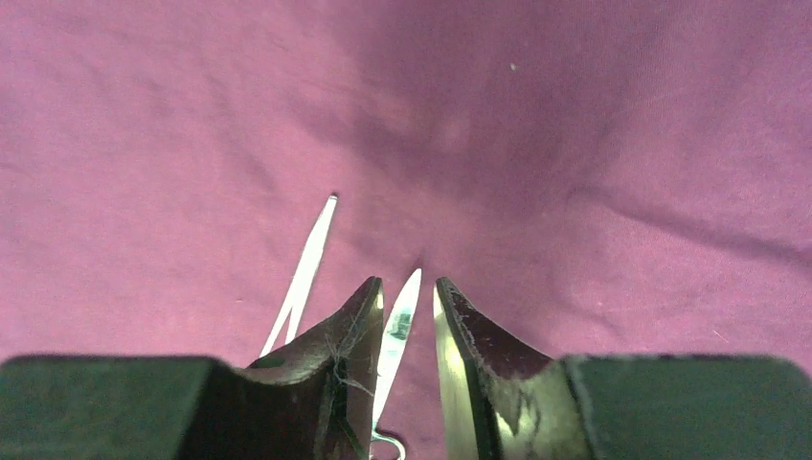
| the cloth at pixel (556, 146) fingertip range | 7.9cm |
